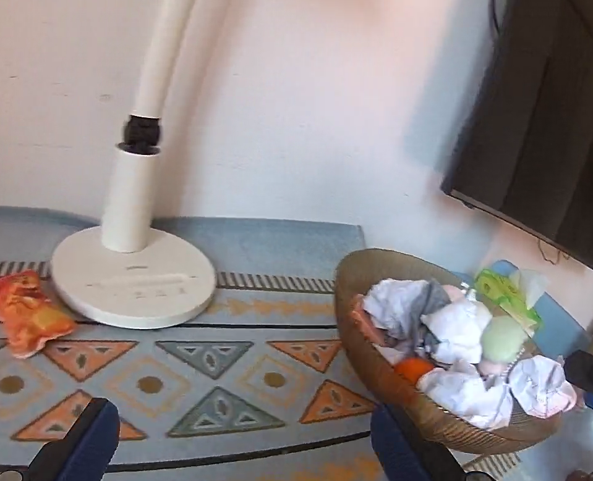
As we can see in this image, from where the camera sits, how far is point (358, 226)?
56.0 cm

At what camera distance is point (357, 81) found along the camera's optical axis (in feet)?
1.461

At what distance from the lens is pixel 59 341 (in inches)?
9.23

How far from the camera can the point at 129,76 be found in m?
0.336

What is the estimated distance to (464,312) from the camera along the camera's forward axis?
0.914ft

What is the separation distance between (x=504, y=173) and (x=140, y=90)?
46.8 cm

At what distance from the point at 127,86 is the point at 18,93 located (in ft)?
0.377

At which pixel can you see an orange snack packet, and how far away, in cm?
[29,315], 21.5 cm

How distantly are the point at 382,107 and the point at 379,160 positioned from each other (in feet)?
0.256

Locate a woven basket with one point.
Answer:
[346,291]

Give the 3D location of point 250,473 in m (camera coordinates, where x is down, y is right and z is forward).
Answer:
(0.144, -0.025, 0.203)

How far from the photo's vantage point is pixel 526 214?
55.1 centimetres

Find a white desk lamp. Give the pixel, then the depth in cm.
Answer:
(135, 284), 30.3 cm

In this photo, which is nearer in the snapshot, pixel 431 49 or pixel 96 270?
pixel 96 270

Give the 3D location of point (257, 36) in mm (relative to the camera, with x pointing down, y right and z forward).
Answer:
(-225, -34, 372)

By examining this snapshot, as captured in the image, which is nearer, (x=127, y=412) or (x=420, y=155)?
(x=127, y=412)

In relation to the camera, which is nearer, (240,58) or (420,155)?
(240,58)

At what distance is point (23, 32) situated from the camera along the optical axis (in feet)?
0.858

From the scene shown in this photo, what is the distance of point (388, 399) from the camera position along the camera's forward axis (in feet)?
0.817

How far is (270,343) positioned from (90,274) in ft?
0.560
